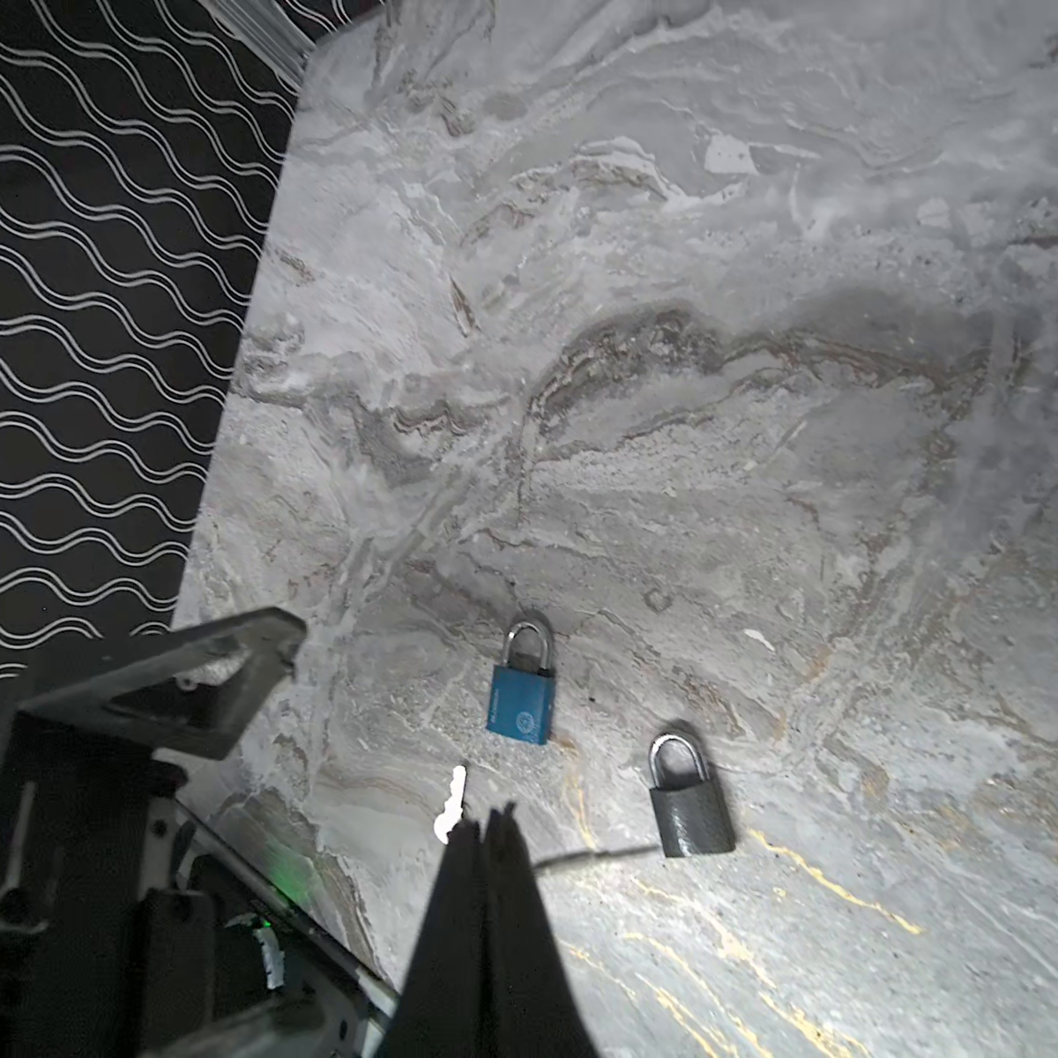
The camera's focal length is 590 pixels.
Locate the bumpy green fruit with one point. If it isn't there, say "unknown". unknown
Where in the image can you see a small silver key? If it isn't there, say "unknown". 450,805
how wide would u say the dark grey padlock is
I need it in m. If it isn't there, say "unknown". Probably around 0.033 m.
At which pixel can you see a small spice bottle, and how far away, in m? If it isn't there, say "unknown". unknown
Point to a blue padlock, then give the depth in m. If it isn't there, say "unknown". 519,702, 0.328 m
